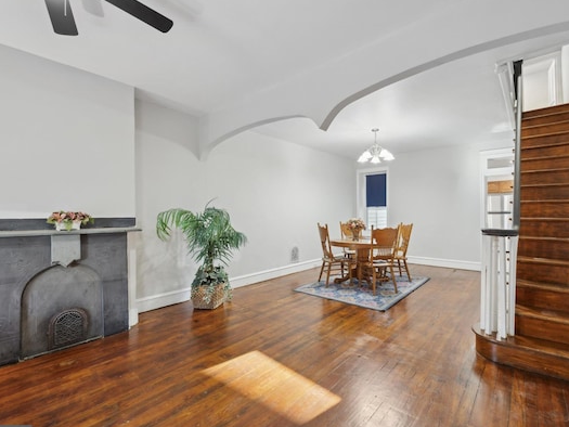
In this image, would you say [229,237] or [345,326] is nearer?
[345,326]

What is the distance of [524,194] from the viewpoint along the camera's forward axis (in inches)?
125

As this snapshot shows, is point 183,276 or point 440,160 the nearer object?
point 183,276

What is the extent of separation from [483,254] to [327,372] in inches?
64.3

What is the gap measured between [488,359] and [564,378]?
17.9 inches

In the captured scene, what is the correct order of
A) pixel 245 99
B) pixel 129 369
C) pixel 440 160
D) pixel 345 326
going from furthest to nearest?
1. pixel 440 160
2. pixel 245 99
3. pixel 345 326
4. pixel 129 369

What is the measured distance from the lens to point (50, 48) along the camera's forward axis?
2608 mm

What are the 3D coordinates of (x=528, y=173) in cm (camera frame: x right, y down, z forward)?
(297, -48, 326)

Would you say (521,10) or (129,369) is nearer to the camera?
(521,10)

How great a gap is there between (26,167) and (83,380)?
1.88 metres

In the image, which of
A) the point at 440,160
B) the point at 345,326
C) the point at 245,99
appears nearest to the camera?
the point at 345,326

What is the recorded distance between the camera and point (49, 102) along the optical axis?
9.19ft

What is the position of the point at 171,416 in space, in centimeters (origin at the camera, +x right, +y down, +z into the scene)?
(-66, 121, 172)

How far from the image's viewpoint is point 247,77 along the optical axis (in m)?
3.03

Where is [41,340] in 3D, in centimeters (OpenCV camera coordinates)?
(-211, 112, 263)

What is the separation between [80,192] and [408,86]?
3.54 metres

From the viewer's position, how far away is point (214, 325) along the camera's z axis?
3.12 metres

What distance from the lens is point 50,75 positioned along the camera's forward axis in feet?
9.23

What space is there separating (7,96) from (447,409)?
4.09 meters

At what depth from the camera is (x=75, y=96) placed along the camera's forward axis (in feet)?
9.65

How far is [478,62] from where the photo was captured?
101 inches

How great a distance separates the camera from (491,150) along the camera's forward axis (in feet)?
17.4

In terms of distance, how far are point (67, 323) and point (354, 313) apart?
2.90m
